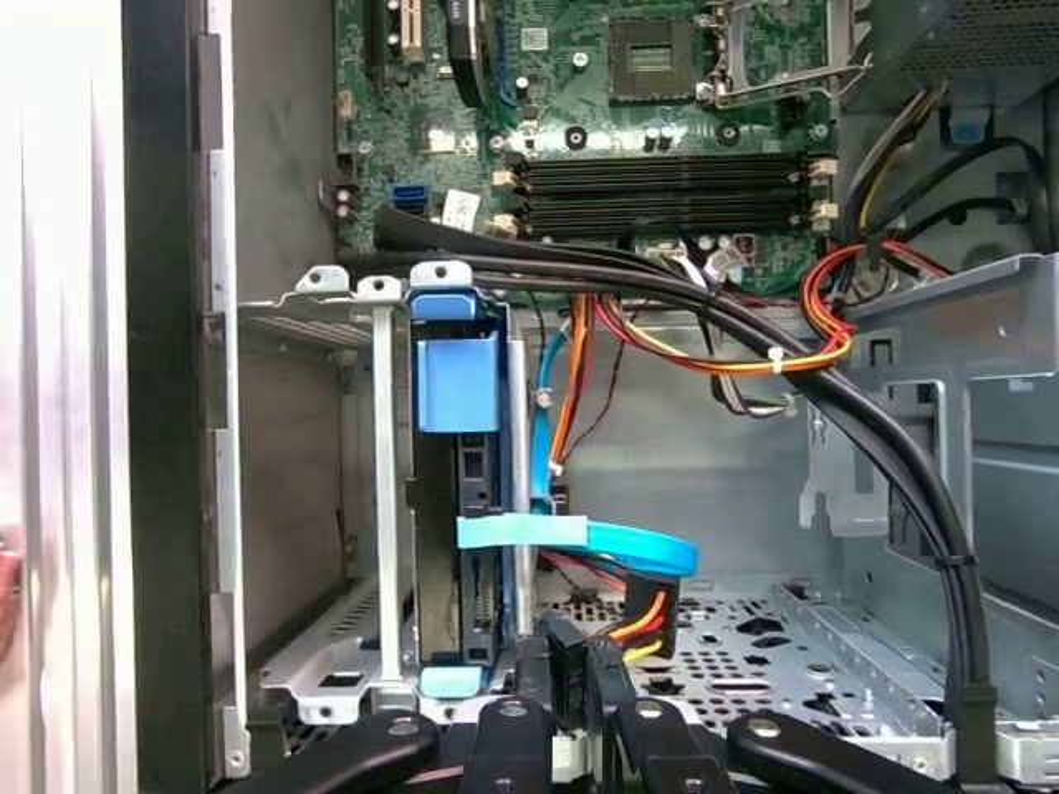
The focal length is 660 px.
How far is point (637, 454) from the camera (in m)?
0.34
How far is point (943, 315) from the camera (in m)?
0.23
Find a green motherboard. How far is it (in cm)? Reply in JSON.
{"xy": [593, 78], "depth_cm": 32.2}
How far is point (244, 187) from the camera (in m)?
0.24
